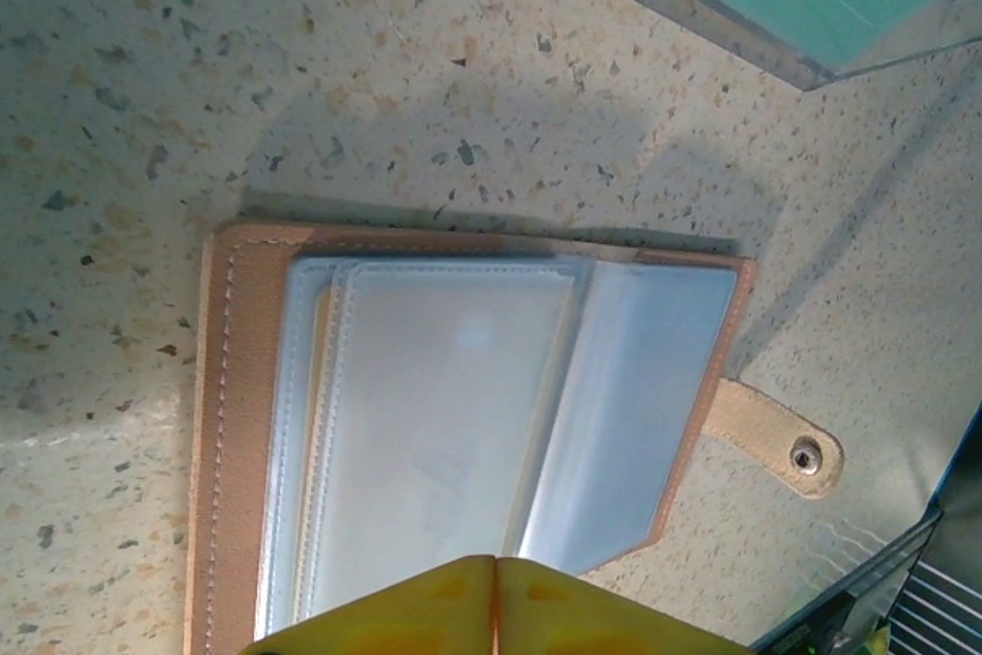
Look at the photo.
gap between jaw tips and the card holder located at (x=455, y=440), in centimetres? About 4.4 centimetres.
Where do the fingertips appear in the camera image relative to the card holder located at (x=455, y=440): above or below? Below.
